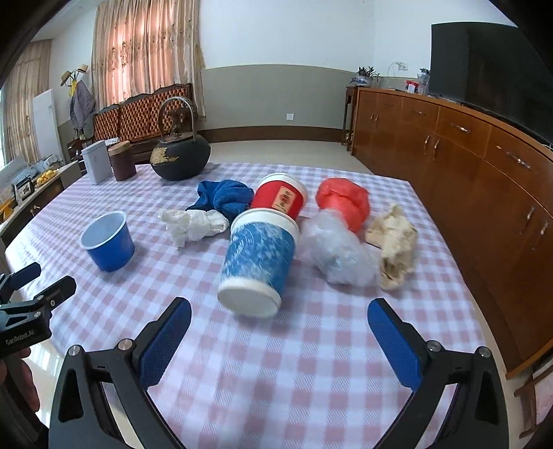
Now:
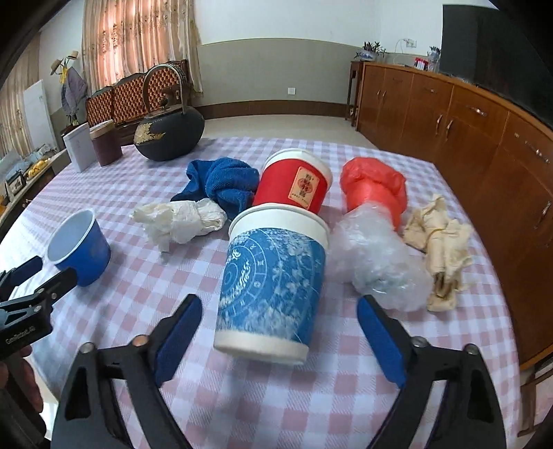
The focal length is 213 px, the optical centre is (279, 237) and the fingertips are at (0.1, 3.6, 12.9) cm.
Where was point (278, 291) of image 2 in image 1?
[259, 255]
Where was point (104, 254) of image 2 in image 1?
[130, 248]
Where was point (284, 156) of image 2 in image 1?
[271, 178]
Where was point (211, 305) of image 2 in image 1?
[216, 280]
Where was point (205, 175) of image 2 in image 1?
[213, 192]
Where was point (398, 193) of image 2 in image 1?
[361, 205]
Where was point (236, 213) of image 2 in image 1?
[235, 217]
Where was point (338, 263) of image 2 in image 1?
[304, 249]
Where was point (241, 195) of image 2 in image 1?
[240, 207]
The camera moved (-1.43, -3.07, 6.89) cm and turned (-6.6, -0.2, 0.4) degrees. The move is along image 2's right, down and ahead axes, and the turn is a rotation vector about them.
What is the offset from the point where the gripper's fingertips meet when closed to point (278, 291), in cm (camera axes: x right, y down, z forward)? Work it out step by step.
Match in image 1: (259, 255)
Lens distortion: small
Corrected for the turn = (259, 255) rotated by (6.6, 0.2, -0.4) degrees = (260, 231)
Disparity in y = 231 - 291 = -60 px
Pixels from centre = 231 - 237 = -6 px
Depth = (focal length × move down - pixels from centre × move ahead) / disparity = (213 × (-3.07) - (-6) × 6.89) / (-60) = (-653.91 - (-41.34)) / (-60) = -612.57 / (-60) = 10.2 cm
Right of the camera = (x - centre x) × depth / focal length = (278 - 279) × 10.2 / 213 = 0.0 cm
Down from the camera = (y - centre y) × depth / focal length = (291 - 237) × 10.2 / 213 = 2.6 cm
Offset = (right, down, depth) - fingertips = (0.0, 2.6, 10.2) - (0.1, 3.6, 12.9) = (-0.1, -1.0, -2.7) cm
Would closing now pinch that exact spot? maybe
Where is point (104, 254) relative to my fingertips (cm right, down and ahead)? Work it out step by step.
Match in image 1: (130, 248)
Lens distortion: too large to triangulate
Depth ≈ 17.2 cm
Right of the camera ≈ -18.9 cm
Down from the camera ≈ 1.8 cm
Offset = (right, down, depth) - fingertips = (-18.9, 1.8, 17.2) - (0.1, 3.6, 12.9) = (-19.0, -1.8, 4.3) cm
Would closing now pinch that exact spot? no
